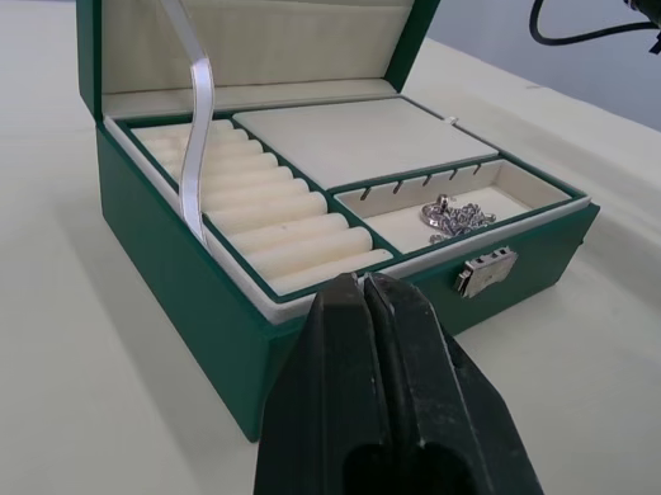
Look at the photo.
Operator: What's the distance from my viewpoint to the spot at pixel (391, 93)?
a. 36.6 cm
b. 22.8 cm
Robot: a
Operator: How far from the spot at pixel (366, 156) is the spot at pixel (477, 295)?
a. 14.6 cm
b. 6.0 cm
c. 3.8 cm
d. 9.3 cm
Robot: d
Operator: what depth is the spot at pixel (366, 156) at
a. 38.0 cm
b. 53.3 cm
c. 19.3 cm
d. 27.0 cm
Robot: d
